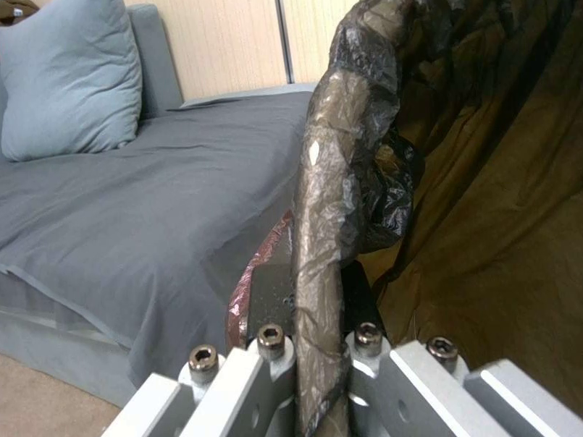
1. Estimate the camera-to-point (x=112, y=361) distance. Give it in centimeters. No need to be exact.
56
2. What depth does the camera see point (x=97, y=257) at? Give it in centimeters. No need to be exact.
50
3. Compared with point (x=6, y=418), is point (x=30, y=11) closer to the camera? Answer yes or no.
no
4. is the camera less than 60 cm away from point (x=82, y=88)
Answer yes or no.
no
